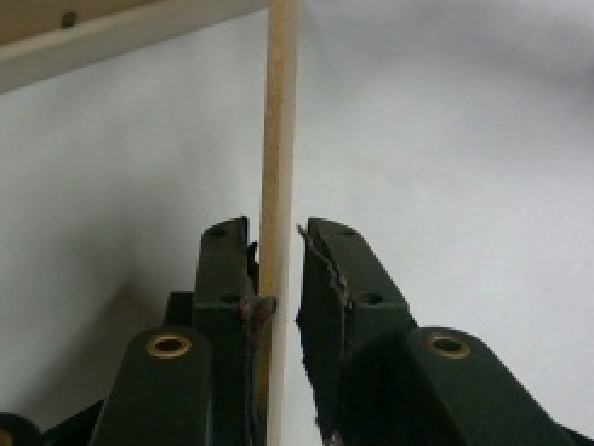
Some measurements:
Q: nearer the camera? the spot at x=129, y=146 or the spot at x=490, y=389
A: spot at x=490, y=389
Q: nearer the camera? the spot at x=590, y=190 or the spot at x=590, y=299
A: spot at x=590, y=299
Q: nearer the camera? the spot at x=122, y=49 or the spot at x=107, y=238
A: spot at x=107, y=238
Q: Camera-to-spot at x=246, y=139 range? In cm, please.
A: 19.9
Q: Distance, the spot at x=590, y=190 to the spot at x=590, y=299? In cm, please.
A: 5.7
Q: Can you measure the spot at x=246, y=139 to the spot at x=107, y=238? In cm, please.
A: 6.7
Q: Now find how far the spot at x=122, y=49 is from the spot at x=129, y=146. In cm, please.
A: 4.7
